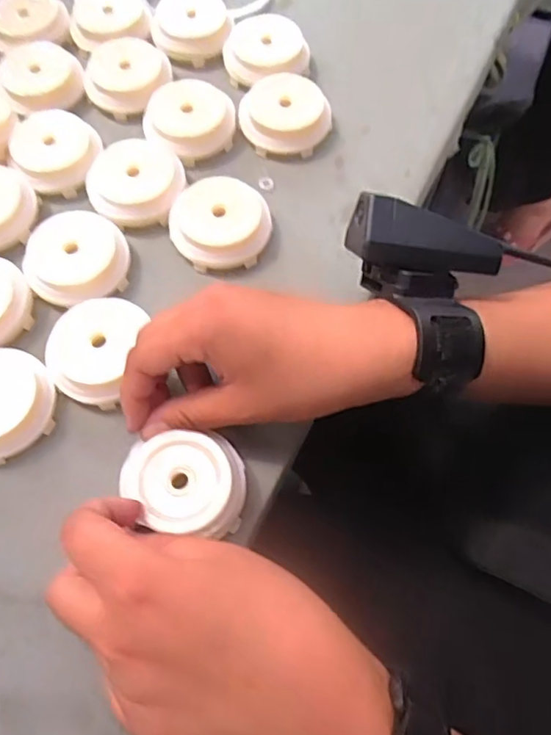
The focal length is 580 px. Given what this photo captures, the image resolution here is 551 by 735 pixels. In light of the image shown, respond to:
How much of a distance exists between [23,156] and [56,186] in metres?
0.025

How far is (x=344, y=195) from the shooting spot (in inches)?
14.29

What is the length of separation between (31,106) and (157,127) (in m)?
0.093

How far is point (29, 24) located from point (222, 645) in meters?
0.427

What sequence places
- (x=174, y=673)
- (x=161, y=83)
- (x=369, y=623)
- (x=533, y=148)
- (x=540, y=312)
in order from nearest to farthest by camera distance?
1. (x=174, y=673)
2. (x=540, y=312)
3. (x=369, y=623)
4. (x=161, y=83)
5. (x=533, y=148)

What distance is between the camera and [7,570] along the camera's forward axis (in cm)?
26.4

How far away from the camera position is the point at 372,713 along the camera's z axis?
193mm

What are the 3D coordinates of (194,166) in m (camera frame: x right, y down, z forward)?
(-0.052, -0.129, 0.370)

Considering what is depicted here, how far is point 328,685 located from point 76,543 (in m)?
0.102

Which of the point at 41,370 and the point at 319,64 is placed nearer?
the point at 41,370

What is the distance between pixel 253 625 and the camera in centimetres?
19.7

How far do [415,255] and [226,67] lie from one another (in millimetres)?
221

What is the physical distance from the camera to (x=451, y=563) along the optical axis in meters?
0.352

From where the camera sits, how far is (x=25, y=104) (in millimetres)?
379

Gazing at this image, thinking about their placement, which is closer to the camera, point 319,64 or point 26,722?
point 26,722

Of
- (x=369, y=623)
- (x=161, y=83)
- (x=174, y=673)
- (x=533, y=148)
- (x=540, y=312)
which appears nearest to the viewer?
(x=174, y=673)

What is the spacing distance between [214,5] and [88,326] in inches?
10.39

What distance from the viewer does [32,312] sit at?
12.61 inches

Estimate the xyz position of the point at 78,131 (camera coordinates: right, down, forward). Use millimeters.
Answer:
(-124, -148, 360)

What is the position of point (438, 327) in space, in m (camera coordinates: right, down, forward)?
(0.074, -0.018, 0.266)

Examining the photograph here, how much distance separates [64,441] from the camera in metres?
0.293

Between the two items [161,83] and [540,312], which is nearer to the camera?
[540,312]

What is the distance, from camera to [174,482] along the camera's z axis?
265mm
